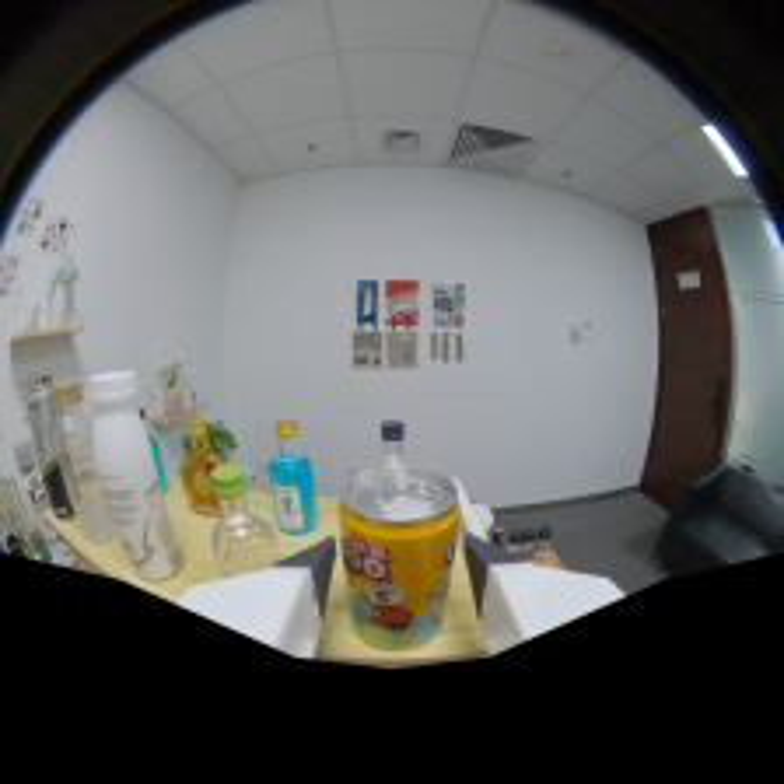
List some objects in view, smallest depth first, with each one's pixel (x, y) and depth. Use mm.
clear glass bottle: [243, 540], 132 mm
blue liquid bottle: [292, 481], 229 mm
clear glass bottle: [393, 432], 234 mm
amber liquid bottle: [197, 467], 241 mm
green potted plant: [222, 439], 1318 mm
wall poster: [400, 295], 1868 mm
wall poster: [449, 299], 1873 mm

